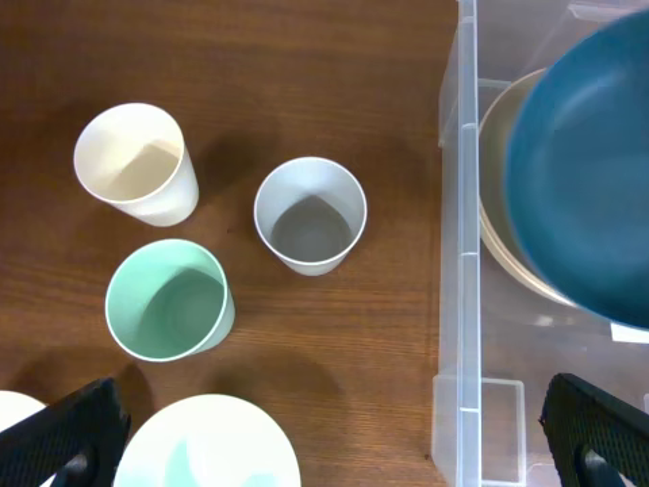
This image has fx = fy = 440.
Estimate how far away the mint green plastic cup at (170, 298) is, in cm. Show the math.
Physical span ≈ 9.4 cm
Edges: (106, 320), (226, 280)
Span in pixels = sqrt((226 - 106)^2 + (320 - 280)^2) = 126 px
Depth = focal length * physical span / span in pixels = 440 * 9.4 / 126 = 32.8 cm
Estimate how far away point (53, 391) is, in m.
0.336
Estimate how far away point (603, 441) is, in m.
0.075
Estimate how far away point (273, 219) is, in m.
0.347
